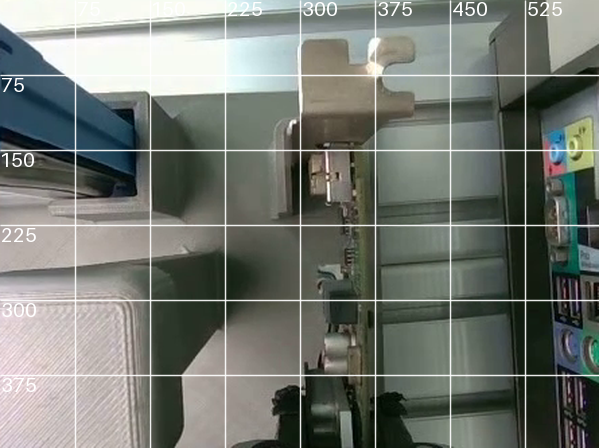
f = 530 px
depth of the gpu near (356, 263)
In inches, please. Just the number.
5.6
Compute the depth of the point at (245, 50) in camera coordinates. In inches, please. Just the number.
8.5
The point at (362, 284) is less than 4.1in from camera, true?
No.
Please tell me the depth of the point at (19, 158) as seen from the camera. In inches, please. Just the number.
4.5
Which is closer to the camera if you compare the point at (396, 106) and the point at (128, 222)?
point at (396, 106)
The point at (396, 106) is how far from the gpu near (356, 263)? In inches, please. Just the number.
2.2
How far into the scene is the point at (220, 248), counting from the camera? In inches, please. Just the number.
8.2
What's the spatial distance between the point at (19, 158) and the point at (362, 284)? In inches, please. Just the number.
3.4
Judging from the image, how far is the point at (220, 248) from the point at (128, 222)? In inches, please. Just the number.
1.5
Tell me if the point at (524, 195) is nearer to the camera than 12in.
Yes.
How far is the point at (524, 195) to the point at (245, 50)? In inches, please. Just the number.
4.8
